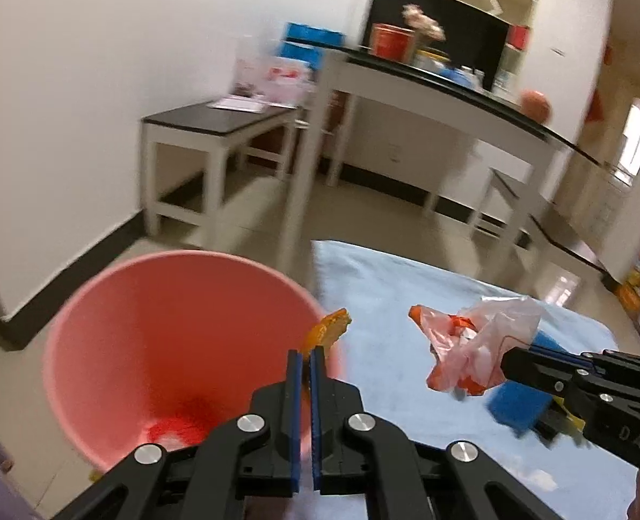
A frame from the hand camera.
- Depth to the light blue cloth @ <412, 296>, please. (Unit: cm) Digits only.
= 37.9
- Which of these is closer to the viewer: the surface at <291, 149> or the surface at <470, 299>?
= surface at <470, 299>
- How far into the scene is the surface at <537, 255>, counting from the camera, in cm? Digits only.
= 95.4
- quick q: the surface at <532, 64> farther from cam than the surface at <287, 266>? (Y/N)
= Y.
